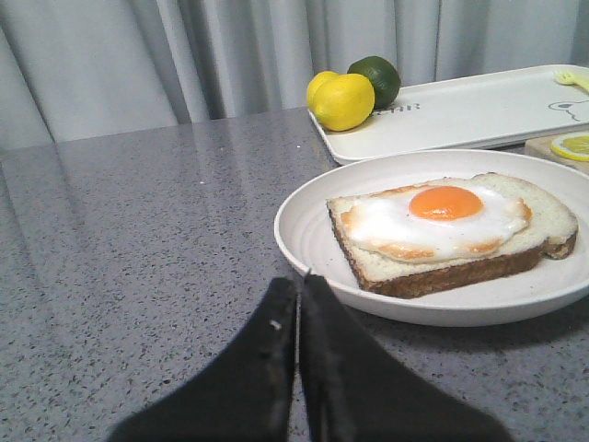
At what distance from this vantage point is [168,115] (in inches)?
26.83

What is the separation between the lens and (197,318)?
25.2cm

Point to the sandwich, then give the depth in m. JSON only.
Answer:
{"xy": [451, 229], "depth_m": 0.254}

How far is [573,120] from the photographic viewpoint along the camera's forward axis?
1.501ft

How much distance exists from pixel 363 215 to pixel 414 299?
0.201 ft

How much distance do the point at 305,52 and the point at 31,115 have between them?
40.7 centimetres

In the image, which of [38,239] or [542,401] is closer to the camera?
[542,401]

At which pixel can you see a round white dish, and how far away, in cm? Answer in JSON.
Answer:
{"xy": [313, 236], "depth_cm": 30.3}

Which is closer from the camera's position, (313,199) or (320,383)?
(320,383)

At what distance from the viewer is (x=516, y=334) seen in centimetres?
20.6

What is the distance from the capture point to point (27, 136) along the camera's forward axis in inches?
26.41

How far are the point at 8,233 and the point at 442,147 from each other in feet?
1.299

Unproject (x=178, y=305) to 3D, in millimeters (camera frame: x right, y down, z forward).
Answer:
(-69, 62, 266)

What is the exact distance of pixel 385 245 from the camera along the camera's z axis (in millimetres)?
247

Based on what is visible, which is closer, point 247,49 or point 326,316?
point 326,316

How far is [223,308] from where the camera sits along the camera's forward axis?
10.12 inches

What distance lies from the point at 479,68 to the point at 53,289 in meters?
0.707

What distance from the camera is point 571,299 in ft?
0.623

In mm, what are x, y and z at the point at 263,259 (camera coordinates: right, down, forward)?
(-21, 39, 298)
